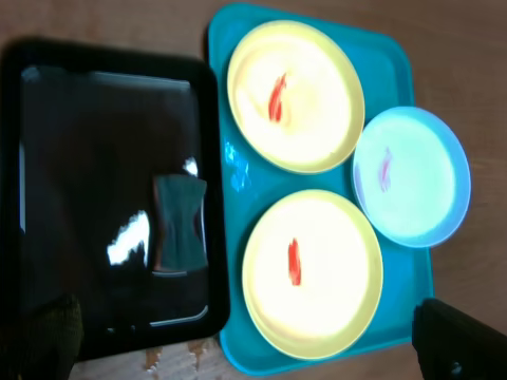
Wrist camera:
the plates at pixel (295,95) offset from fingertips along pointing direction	14.3 inches
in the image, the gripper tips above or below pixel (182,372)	above
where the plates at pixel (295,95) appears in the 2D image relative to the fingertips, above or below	above
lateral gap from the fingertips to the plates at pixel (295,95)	2.3 inches to the right
